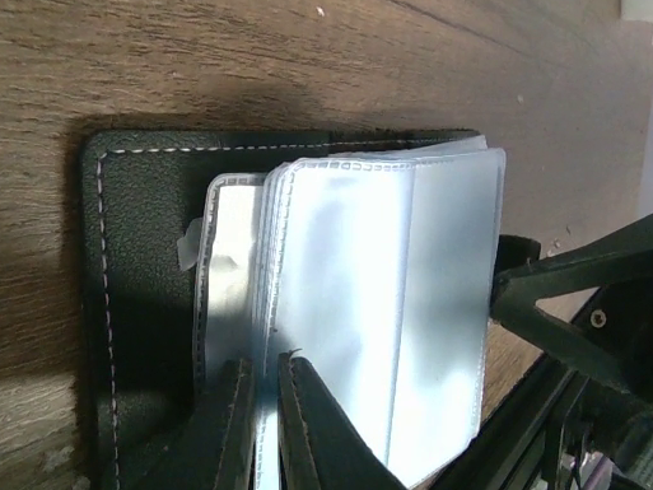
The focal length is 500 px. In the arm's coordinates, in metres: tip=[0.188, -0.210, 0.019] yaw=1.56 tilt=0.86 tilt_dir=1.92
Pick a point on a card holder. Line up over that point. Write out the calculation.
Card holder: at (147, 180)
Where the gripper would land: (263, 387)
Error right in the image ~ -0.017 m
Error up in the image ~ 0.041 m
Image right, in the arm's axes = (cos(yaw), sin(yaw)) = (cos(1.56), sin(1.56)) = (0.011, 1.000)
Image up, in the arm's axes = (-sin(yaw), cos(yaw)) = (-1.000, 0.011)
Move = error right * image right + error up * image up = -0.017 * (0.011, 1.000) + 0.041 * (-1.000, 0.011) = (-0.041, -0.017) m
Goal = tip + move = (0.188, -0.210) + (-0.041, -0.017) = (0.147, -0.227) m
Length of the move = sqrt((-0.041)**2 + (-0.017)**2) = 0.044 m
Lined up before the move (within 0.02 m)? 0.044 >= 0.02, so no
